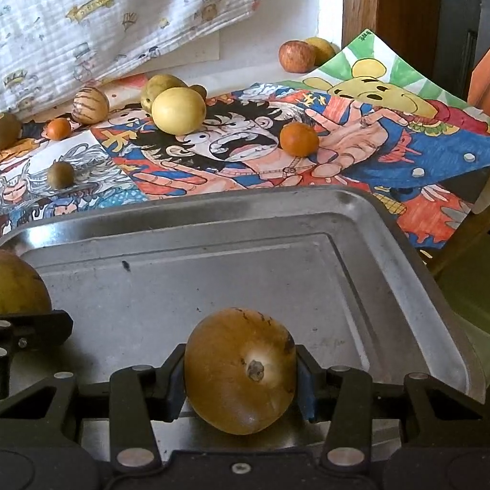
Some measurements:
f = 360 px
Question: Which object is physically narrower, the yellow fruit @ (x=177, y=109) or the small orange fruit @ (x=299, y=139)?
A: the small orange fruit
B: the yellow fruit
Answer: A

Question: Moving the tan fruit @ (x=241, y=353) toward the metal tray @ (x=318, y=258): is that a move to the left or to the right in this view?
A: right
B: left
Answer: A

Question: When the metal tray @ (x=318, y=258) is moved to the yellow fruit @ (x=177, y=109), does it go right or left in the photo?
A: left
B: right
Answer: A

Question: To bring the yellow fruit @ (x=177, y=109) to the small orange fruit @ (x=299, y=139), should the robot move it toward the left or the right side of the image?
A: left
B: right
Answer: B

Question: To reach the tan fruit @ (x=241, y=353), which is stationary, would the small orange fruit @ (x=299, y=139) move closer to the camera or farther from the camera?
A: farther
B: closer
Answer: B

